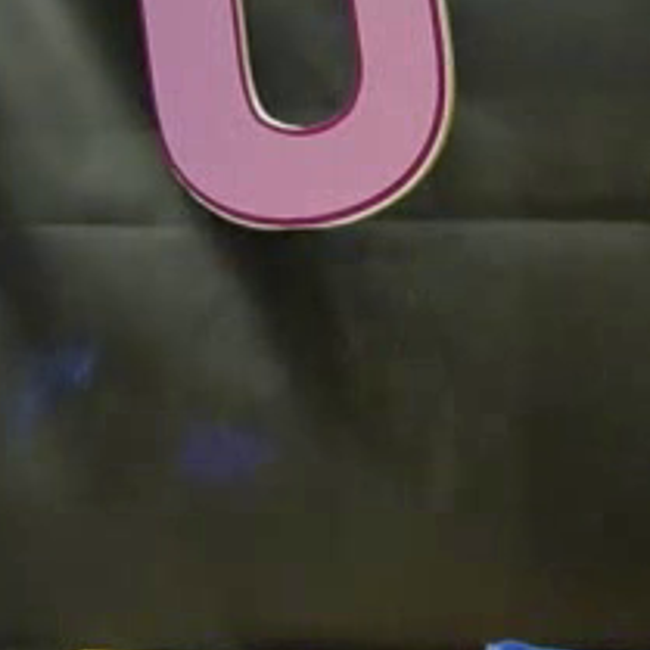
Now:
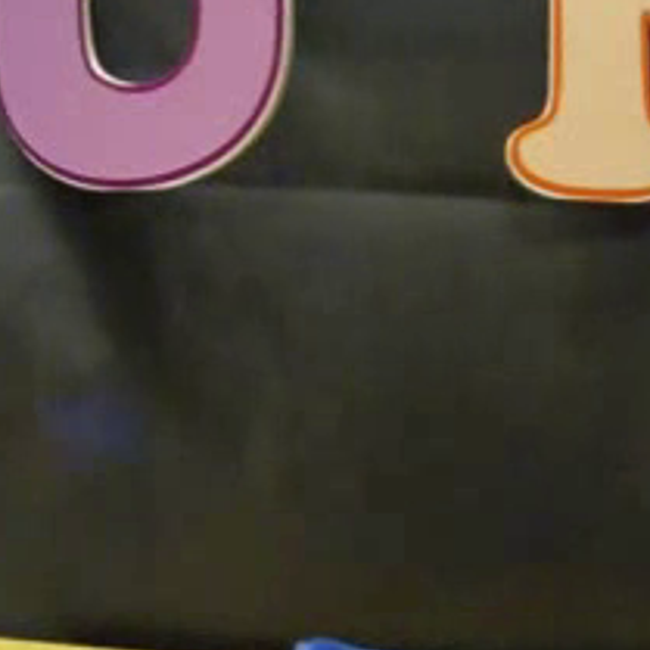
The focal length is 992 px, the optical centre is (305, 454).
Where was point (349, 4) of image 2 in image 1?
[496, 44]
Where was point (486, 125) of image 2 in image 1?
[634, 154]
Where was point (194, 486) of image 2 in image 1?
[380, 504]
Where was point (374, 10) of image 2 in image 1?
[519, 49]
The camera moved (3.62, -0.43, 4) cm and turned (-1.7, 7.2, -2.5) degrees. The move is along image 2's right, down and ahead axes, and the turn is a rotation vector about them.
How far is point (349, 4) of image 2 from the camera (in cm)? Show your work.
In image 1: (496, 44)
Lens distortion: too large to triangulate
Depth by eye ≈ 57.4 cm
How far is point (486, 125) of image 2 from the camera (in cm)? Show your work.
In image 1: (634, 154)
Lens distortion: too large to triangulate
Depth by eye ≈ 57.3 cm
